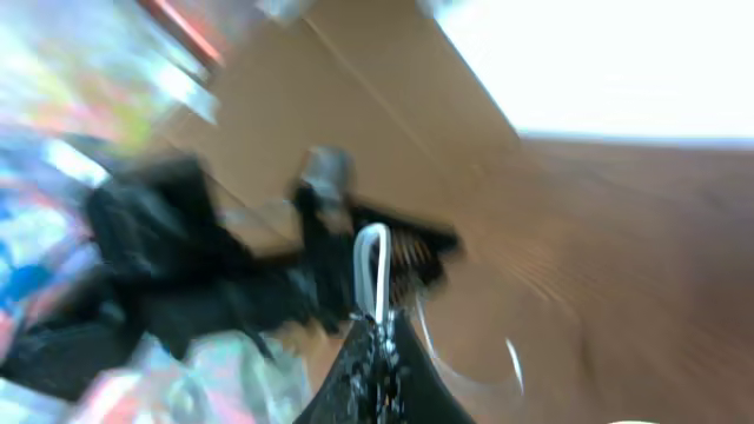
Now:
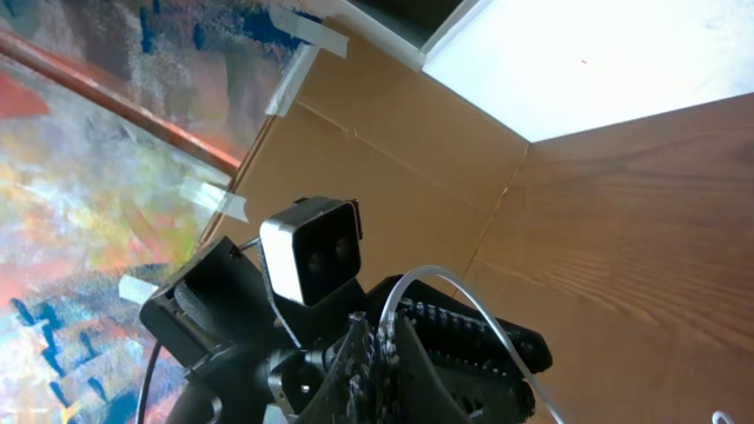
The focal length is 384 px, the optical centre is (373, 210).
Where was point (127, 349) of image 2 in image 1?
[49, 220]
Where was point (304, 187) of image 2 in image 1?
[282, 104]
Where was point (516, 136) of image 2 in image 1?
[506, 120]
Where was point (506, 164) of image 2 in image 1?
[486, 143]
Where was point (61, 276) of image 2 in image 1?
out of view
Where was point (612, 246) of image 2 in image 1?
[563, 246]
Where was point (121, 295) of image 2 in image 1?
[52, 160]
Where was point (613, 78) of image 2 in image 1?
[619, 87]
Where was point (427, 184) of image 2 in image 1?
[406, 139]
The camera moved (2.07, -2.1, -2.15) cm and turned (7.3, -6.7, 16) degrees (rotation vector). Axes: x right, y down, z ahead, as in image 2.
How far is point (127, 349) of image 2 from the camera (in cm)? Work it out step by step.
In image 1: (49, 220)
Lens distortion: small
Corrected for the turn = (49, 220) rotated by (-7.3, 6.7, -16) degrees = (133, 344)
Parallax in x = 133 − 127 = 6 px, too small to triangulate
Depth by eye ≈ 82.9 cm
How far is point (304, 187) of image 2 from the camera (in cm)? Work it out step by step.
In image 1: (282, 104)
Lens distortion: small
Corrected for the turn = (282, 104) rotated by (-7.3, 6.7, -16) degrees = (312, 178)
Parallax in y = 178 − 187 = -9 px, too small to triangulate
Depth by eye ≈ 89.0 cm
